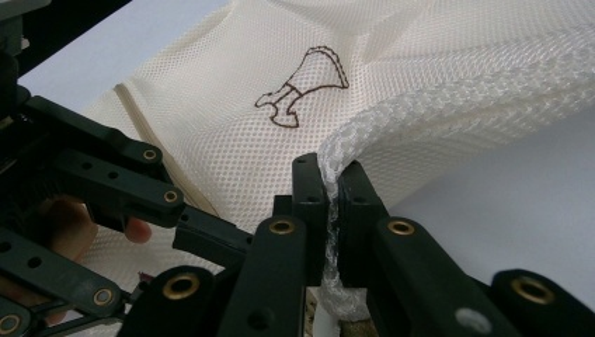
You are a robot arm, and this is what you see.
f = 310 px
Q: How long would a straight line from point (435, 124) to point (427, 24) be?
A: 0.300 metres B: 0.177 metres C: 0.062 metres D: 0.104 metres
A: B: 0.177 metres
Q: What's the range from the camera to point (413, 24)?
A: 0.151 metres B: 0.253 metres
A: B: 0.253 metres
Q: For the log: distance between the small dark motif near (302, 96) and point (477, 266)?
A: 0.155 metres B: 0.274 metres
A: A: 0.155 metres
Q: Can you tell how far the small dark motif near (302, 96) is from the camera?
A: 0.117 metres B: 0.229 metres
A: B: 0.229 metres
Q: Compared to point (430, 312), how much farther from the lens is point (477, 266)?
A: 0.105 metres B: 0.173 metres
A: A: 0.105 metres
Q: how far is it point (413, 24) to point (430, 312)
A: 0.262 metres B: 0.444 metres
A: A: 0.262 metres
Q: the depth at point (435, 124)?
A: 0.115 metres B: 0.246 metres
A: A: 0.115 metres
